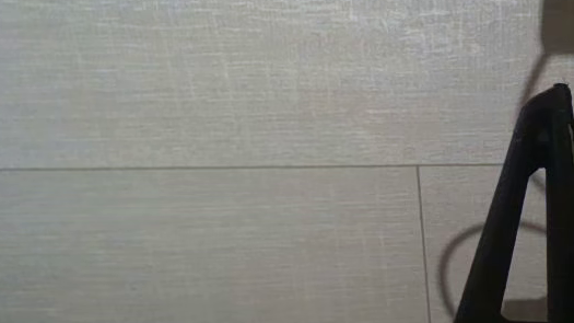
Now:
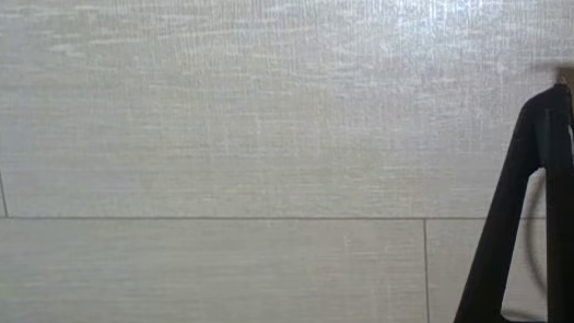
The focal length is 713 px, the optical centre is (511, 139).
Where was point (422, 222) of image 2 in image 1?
[415, 170]
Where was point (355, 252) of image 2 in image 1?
[343, 202]
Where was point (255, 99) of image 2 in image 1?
[219, 37]
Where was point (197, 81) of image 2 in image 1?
[151, 18]
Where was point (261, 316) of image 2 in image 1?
[247, 268]
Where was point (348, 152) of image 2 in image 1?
[328, 96]
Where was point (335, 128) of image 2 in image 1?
[312, 69]
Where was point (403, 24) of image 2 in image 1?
out of view
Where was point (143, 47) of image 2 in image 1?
out of view
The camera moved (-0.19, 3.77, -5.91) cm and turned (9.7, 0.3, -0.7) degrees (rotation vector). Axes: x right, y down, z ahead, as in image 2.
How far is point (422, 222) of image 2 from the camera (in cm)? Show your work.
Match in image 1: (415, 170)
Lens distortion: small
With the camera's turn undone = (415, 170) rotated by (-9.7, -0.3, 0.7) degrees = (408, 292)
Shift in y = 292 - 222 = 70 px
Pixels from centre = 292 - 139 = 153 px
Depth = (focal length * move down - pixels from centre * move ahead) / shift = (713 * 3.77 - 153 * (-5.91)) / 70 = (2688.01 - (-904.23)) / 70 = 3592.24 / 70 = 51.3 cm
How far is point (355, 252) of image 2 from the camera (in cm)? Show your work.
Match in image 1: (343, 202)
Lens distortion: small
With the camera's turn undone = (343, 202) rotated by (-9.7, -0.3, 0.7) degrees = (332, 325)
Shift in y = 325 - 252 = 73 px
Pixels from centre = 325 - 139 = 186 px
Depth = (focal length * move down - pixels from centre * move ahead) / shift = (713 * 3.77 - 186 * (-5.91)) / 73 = (2688.01 - (-1099.26)) / 73 = 3787.27 / 73 = 51.9 cm
